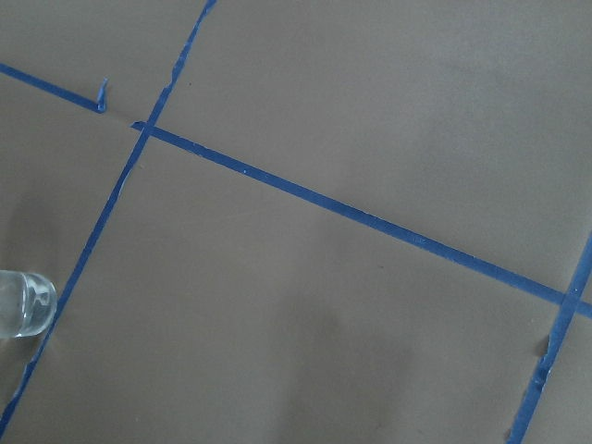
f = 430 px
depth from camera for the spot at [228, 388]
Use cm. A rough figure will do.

37 centimeters

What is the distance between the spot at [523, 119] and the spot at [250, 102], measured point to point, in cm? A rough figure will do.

24 centimeters

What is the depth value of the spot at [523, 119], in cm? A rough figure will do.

35 centimeters

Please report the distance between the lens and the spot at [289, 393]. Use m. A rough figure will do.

0.36 meters

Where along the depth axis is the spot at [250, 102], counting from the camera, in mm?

408 millimeters

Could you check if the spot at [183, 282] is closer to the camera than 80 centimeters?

Yep

